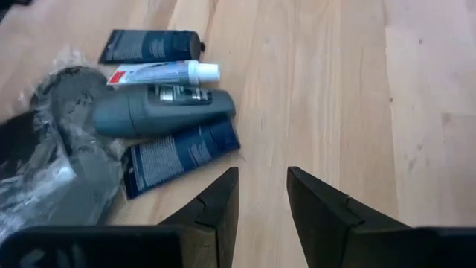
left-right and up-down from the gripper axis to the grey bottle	Left: 0.071 metres / up: 0.008 metres
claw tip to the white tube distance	0.154 metres
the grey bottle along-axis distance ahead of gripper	0.082 metres
